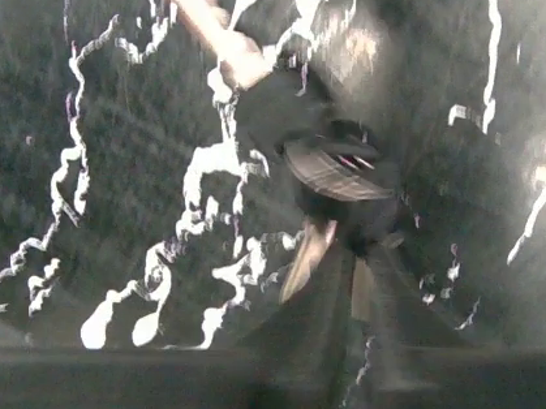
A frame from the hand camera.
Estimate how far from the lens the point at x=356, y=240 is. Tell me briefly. The point at x=356, y=240 has a depth from the camera of 137 mm.
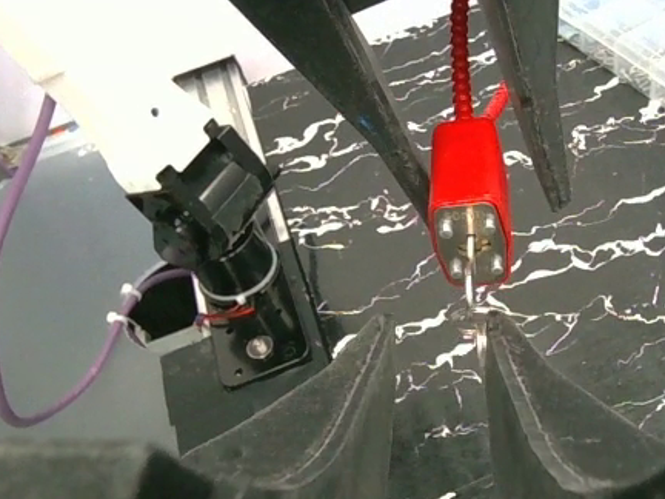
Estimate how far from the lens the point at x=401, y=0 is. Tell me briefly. The point at x=401, y=0 has a depth from the camera of 754 mm.
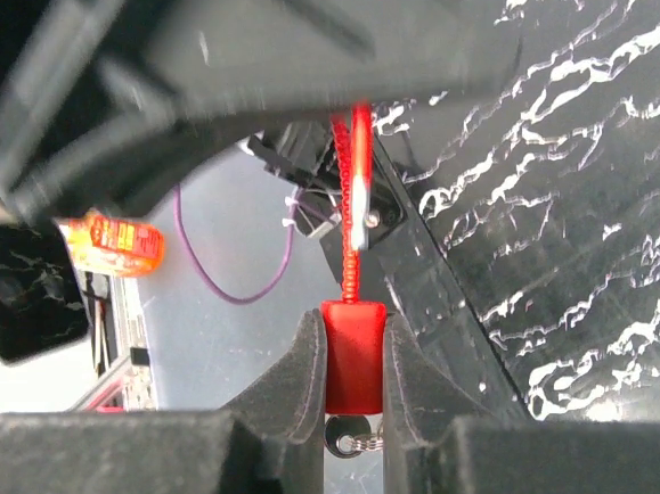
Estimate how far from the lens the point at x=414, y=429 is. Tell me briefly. The point at x=414, y=429 has a depth from the camera of 65 mm.
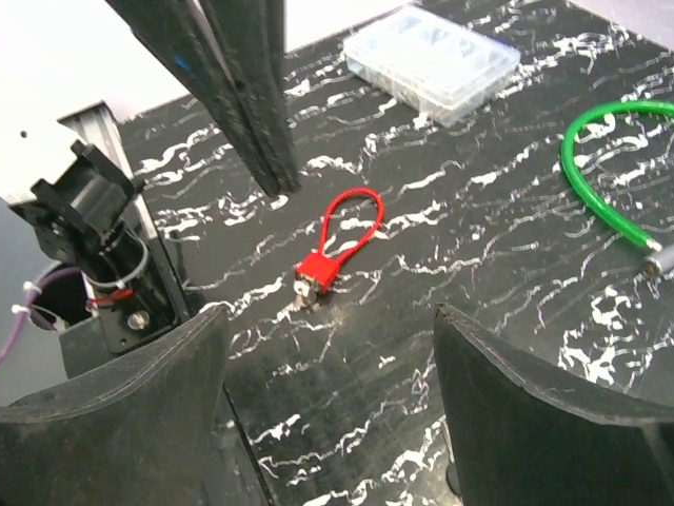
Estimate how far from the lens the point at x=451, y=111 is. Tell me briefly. The point at x=451, y=111 has a depth from the camera of 552 mm.
